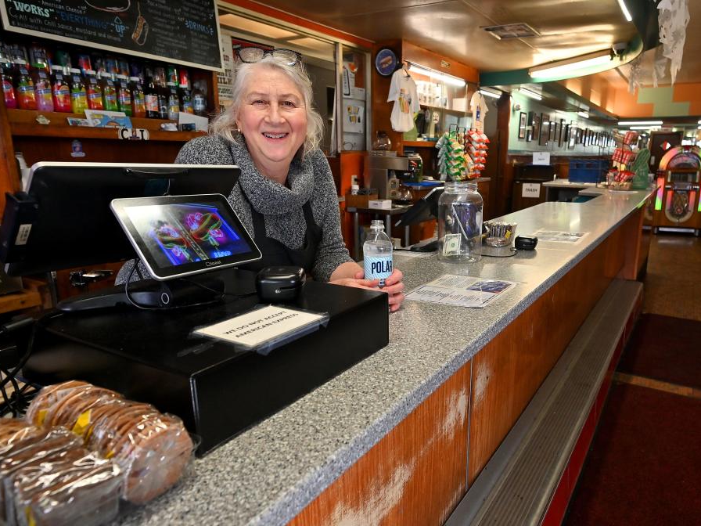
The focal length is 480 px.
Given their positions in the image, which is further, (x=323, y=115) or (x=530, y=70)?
(x=530, y=70)

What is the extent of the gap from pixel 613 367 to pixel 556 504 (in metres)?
1.44

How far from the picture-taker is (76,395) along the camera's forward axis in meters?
0.62

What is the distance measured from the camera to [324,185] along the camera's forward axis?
5.98 ft

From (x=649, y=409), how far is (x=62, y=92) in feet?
12.4

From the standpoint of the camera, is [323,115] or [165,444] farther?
[323,115]

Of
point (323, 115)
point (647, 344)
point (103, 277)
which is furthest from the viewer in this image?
point (323, 115)

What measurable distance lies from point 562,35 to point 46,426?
6.42 metres

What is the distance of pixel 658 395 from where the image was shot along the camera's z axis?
2.89 metres

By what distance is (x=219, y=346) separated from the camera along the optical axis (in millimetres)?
678

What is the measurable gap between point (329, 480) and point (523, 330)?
1.13 meters

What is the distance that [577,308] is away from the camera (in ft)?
8.44

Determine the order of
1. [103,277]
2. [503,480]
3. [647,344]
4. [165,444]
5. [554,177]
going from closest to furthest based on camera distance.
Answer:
[165,444]
[503,480]
[103,277]
[647,344]
[554,177]

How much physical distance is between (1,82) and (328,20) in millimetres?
3347

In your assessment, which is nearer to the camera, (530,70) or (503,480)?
(503,480)

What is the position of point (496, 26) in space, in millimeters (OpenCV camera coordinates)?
(1562, -2532, 5153)

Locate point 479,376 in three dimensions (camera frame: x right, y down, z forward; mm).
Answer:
(337, 296, 1254)

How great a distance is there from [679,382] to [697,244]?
5893 millimetres

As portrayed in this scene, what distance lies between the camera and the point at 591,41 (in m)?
5.87

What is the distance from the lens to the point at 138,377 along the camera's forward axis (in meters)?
0.66

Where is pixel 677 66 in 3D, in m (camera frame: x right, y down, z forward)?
(2.85, -1.71, 4.17)

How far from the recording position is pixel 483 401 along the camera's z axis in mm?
1302

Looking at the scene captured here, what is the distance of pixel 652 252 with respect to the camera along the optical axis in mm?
7045
